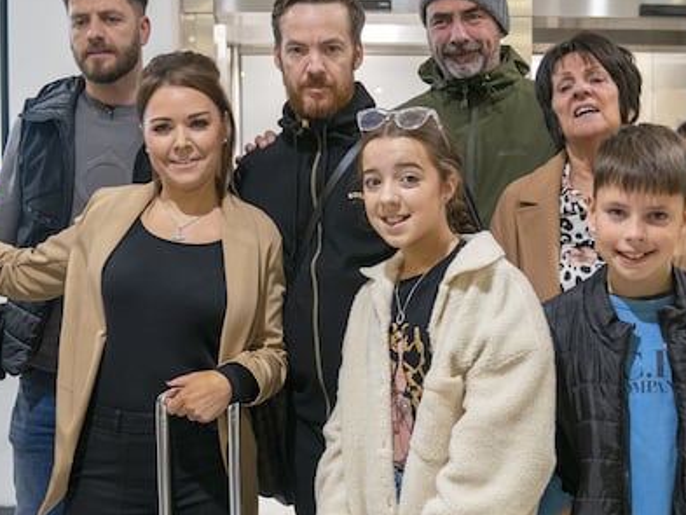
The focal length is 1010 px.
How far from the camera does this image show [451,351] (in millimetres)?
1748

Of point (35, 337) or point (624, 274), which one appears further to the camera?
point (35, 337)

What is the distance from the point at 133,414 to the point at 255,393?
25 cm

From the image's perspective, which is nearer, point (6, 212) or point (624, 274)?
point (624, 274)

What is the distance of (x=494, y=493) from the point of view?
169 cm

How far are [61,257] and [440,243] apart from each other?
858 millimetres

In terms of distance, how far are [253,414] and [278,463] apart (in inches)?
5.4

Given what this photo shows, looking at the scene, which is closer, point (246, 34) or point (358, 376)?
point (358, 376)

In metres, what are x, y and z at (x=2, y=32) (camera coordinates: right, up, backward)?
(-1.50, 0.99, -4.50)

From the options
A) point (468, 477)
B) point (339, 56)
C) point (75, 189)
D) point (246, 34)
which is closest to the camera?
point (468, 477)

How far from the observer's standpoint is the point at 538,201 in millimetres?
2096

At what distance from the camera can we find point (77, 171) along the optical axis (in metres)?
2.59

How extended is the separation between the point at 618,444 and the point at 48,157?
1.59m

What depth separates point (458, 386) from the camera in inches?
68.8

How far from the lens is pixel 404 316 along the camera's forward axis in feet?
6.10

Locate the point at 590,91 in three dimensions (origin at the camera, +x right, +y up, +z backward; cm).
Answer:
(51, 34, -207)

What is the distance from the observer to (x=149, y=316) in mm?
1995

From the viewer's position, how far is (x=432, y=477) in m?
1.77

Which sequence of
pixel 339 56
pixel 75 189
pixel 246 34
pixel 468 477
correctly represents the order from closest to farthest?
pixel 468 477
pixel 339 56
pixel 75 189
pixel 246 34

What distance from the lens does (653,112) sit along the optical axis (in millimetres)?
5484

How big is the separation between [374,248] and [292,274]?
0.23 meters

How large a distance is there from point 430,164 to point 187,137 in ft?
1.66

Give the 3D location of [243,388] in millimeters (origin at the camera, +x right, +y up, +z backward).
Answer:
(-190, -251, -1939)
